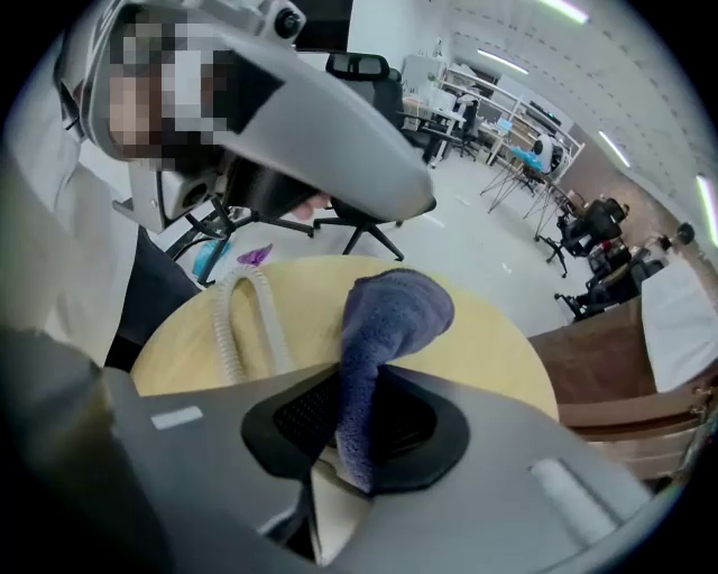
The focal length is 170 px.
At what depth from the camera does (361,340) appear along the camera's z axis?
9.2 cm

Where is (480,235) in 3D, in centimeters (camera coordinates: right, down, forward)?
(116.6, -43.9, 140.9)

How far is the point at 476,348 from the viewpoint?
0.158m

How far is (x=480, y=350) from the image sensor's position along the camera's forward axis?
15.7 centimetres

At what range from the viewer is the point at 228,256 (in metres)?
0.913

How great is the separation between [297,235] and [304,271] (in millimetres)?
992

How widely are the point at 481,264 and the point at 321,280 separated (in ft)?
4.908

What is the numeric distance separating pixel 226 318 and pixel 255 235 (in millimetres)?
1099

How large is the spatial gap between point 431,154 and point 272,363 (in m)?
0.996

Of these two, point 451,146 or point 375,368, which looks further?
point 451,146

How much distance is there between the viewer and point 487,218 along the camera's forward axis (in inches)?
62.84

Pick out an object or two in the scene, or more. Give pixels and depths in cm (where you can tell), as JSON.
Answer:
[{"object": "table", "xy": [482, 348], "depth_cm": 15.8}, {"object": "cloth", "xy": [387, 332], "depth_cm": 9.4}, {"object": "grey coiled cord", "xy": [226, 326]}]

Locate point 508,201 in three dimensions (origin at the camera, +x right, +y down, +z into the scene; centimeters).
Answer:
(229.6, -124.0, 196.8)

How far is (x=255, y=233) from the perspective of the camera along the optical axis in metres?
1.018

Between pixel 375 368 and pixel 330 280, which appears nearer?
pixel 375 368

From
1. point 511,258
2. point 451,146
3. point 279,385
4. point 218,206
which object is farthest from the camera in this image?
point 451,146

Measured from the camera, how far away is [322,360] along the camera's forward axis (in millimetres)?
138

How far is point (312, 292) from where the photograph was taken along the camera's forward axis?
168 mm
